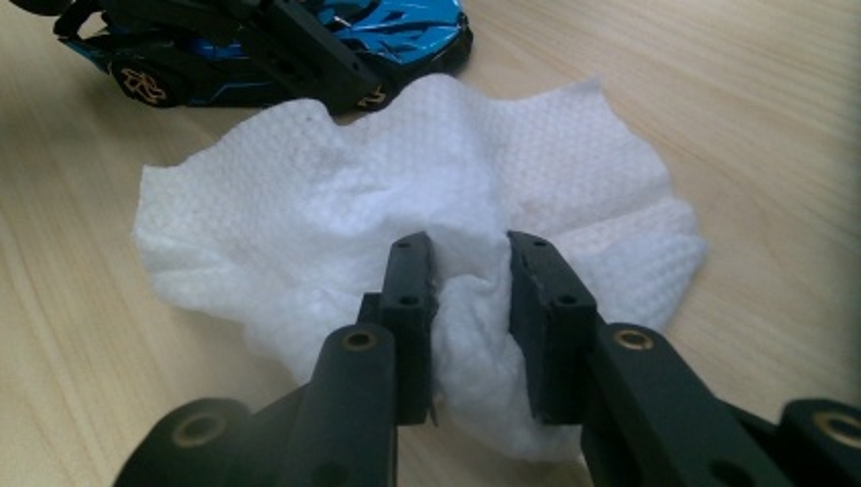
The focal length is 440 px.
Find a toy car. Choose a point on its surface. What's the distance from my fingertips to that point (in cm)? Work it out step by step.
Where the fingertips would meet: at (464, 268), depth: about 11.2 cm
Toy car: at (197, 53), depth: about 15.6 cm
Ahead = object depth - fingertip depth = 15.6 - 11.2 = 4.4 cm
Right of the fingertips: about -9.1 cm
Down from the fingertips: about -7.4 cm
Total distance = sqrt(ahead^2 + right^2 + down^2) = sqrt(4.4^2 + (-9.1)^2 + (-7.4)^2) = 12.5 cm
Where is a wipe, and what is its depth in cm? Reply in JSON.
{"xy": [273, 218], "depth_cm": 10.2}
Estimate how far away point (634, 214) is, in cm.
10.4
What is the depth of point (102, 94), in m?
0.19
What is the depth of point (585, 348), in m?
0.07
